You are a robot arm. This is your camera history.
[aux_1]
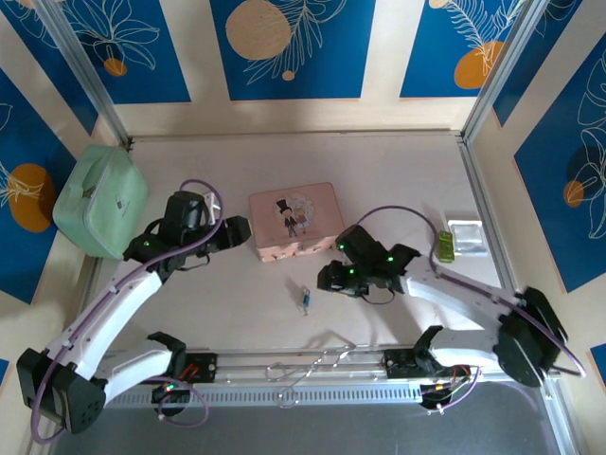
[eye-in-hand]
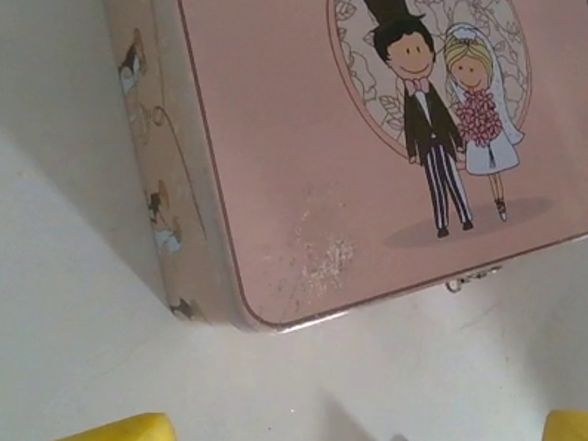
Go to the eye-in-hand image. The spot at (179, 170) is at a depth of 22.6cm.
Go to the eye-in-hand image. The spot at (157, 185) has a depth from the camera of 25.3cm.
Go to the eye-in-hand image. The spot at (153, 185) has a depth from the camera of 25.9cm.
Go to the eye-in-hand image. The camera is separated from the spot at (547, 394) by 37.5cm.
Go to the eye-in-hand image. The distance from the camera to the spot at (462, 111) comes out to 25.7cm.
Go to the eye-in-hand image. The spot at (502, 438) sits 35.1cm from the camera.
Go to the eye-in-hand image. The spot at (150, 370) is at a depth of 26.3cm.
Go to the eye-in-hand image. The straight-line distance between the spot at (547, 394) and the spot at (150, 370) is 26.3cm.
